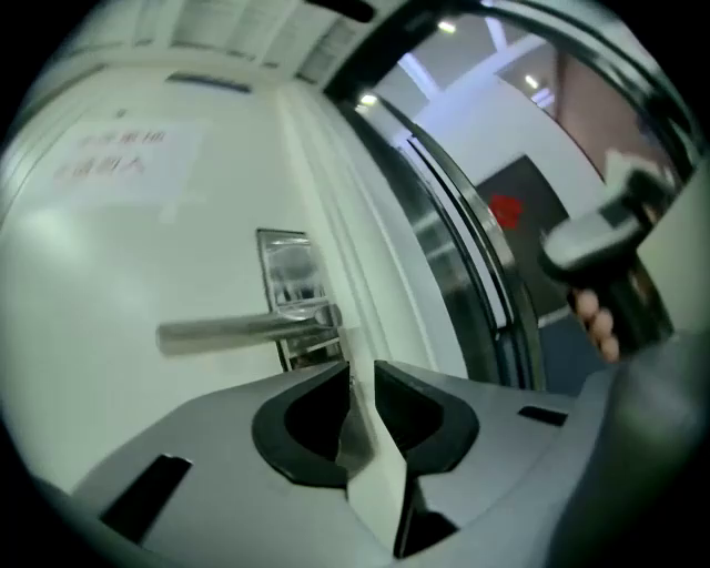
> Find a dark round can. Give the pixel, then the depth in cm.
I can't tell, because I don't see any dark round can.
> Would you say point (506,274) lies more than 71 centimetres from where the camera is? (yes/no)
No
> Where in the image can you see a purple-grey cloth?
This image doesn't seem to have a purple-grey cloth in it.
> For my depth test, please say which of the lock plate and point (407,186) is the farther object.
Farther: point (407,186)
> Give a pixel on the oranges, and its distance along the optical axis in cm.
I'd need a view that shows the oranges, and this one doesn't.
